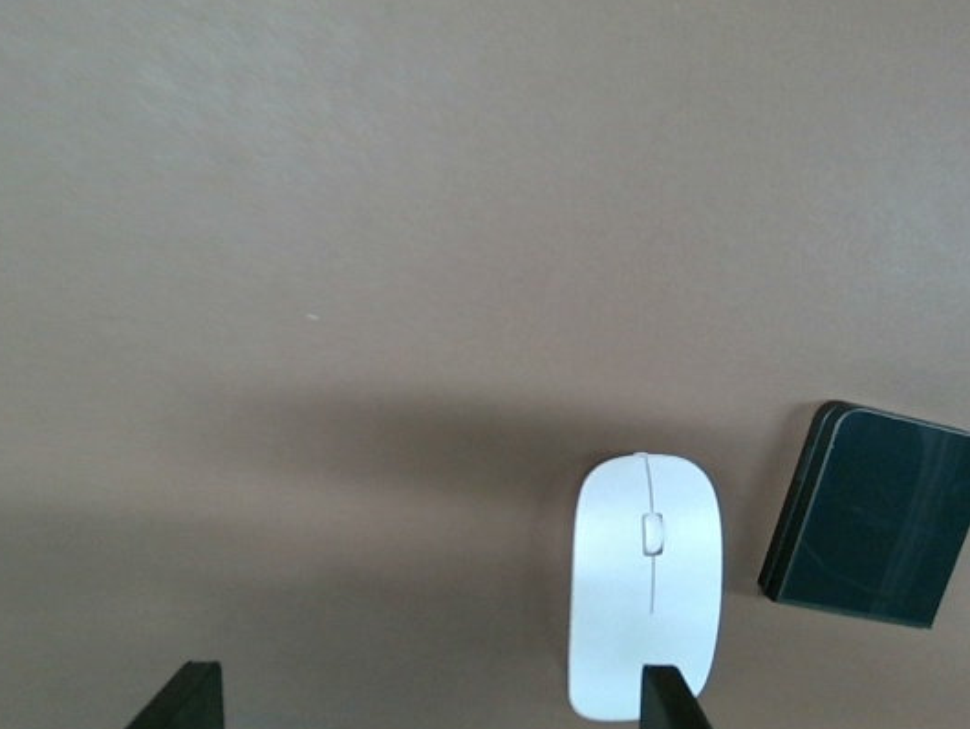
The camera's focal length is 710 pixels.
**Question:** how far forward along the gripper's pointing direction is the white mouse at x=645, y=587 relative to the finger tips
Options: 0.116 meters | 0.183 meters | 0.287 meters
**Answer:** 0.116 meters

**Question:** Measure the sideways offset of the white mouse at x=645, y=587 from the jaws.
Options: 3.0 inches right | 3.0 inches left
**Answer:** 3.0 inches right

